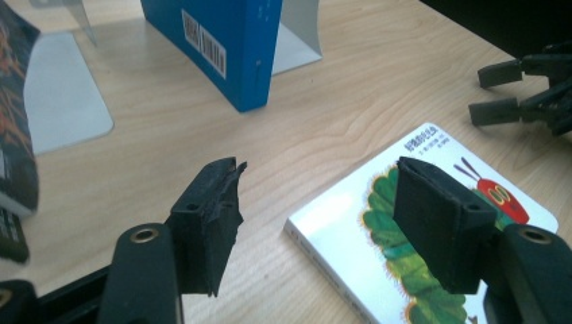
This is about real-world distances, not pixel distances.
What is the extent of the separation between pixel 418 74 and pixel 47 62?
1.216 feet

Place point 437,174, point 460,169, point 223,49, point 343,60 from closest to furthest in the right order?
point 437,174 → point 223,49 → point 460,169 → point 343,60

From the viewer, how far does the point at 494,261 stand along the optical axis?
0.065 meters

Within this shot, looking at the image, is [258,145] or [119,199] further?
[258,145]

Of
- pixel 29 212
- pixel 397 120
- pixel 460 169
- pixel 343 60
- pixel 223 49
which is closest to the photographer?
pixel 29 212

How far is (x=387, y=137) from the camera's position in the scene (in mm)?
267

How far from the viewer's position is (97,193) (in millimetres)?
182

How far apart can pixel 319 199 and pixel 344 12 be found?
320 mm

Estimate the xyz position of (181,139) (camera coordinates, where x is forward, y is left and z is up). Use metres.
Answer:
(0.220, 0.078, 0.016)

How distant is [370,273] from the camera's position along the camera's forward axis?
169 millimetres

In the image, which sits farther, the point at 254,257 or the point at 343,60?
the point at 343,60

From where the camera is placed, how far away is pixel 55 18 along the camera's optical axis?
27.6 centimetres

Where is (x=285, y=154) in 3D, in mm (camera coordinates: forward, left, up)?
(231, 0, 5)

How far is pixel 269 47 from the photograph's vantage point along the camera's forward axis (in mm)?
212

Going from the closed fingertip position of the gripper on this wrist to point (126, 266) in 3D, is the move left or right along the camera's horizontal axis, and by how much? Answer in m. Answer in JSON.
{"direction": "left", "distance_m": 0.044}

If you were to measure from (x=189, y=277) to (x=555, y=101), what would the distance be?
0.324 meters

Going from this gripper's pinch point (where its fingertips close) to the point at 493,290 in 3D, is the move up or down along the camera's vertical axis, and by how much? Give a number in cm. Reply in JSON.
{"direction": "down", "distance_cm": 2.2}

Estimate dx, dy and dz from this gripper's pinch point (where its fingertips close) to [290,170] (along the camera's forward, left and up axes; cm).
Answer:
(10.9, 0.7, 0.0)

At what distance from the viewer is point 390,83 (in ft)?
1.057

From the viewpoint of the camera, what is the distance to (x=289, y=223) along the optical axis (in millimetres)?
183

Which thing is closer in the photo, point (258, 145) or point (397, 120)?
point (258, 145)

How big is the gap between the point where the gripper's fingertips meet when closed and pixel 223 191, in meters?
0.039

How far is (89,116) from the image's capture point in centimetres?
21.5

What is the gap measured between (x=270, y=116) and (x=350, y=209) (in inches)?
4.26

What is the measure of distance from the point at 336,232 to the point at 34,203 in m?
0.180

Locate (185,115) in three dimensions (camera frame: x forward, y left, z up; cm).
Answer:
(23.6, 8.1, 3.7)
